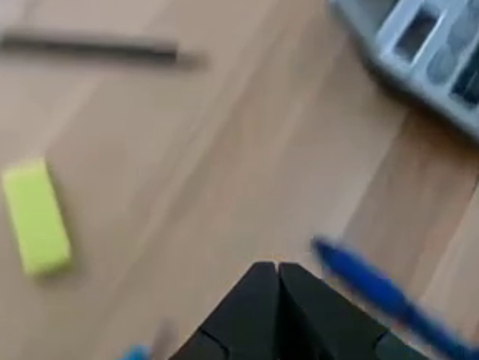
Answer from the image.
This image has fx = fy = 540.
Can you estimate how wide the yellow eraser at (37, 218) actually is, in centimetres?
My estimate is 2.2 centimetres.

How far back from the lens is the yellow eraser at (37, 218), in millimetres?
It's roughly 233 millimetres from the lens.

